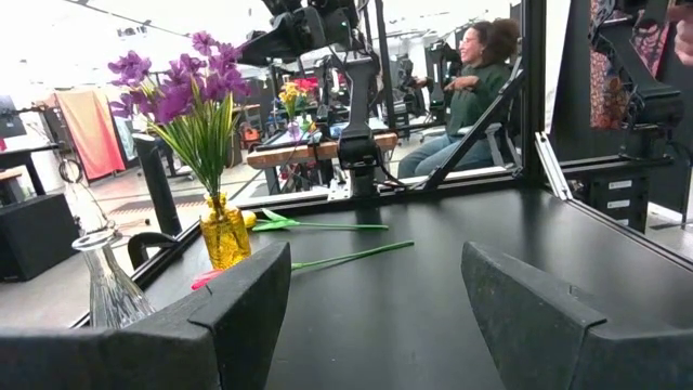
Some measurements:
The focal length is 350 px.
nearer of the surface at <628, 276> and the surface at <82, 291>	The surface at <628, 276>.
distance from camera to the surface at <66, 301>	2.31 metres.
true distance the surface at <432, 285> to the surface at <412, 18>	4.37 metres.
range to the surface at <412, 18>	4.14 metres.
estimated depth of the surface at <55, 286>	2.55 metres.
